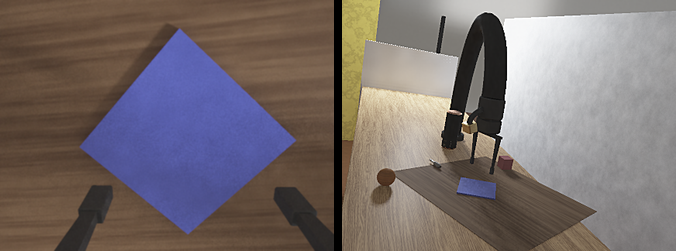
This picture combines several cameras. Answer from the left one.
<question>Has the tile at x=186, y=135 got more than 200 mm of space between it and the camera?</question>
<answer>no</answer>
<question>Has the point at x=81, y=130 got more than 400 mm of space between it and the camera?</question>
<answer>no</answer>
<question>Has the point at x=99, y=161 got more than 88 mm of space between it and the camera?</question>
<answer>yes</answer>
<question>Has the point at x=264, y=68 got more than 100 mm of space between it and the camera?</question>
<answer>yes</answer>
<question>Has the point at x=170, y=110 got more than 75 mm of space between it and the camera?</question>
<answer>yes</answer>
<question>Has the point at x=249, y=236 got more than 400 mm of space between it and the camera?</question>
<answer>no</answer>
